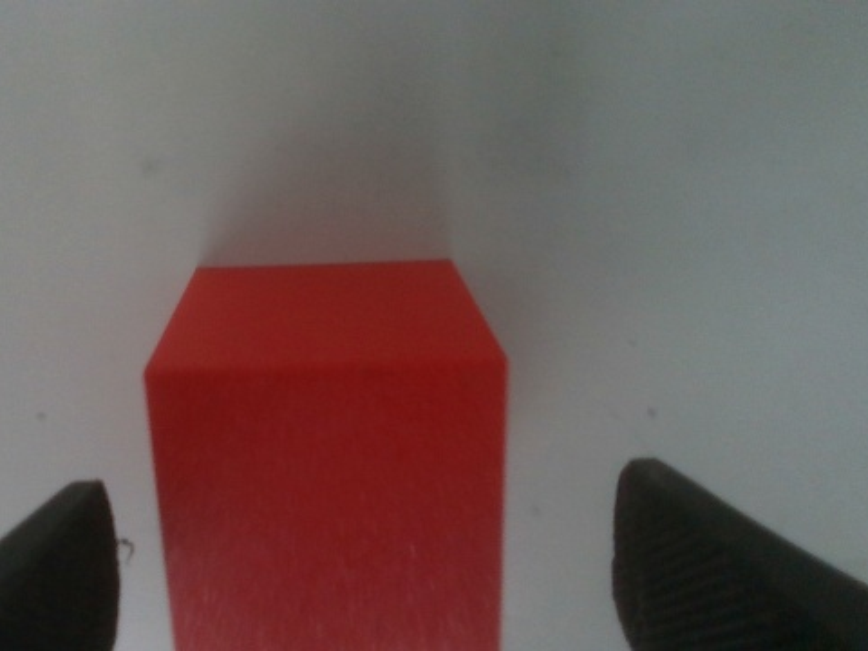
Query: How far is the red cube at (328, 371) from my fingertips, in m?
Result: about 0.028 m
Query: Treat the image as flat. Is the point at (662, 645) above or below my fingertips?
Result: below
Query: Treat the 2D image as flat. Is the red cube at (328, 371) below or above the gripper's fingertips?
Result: above
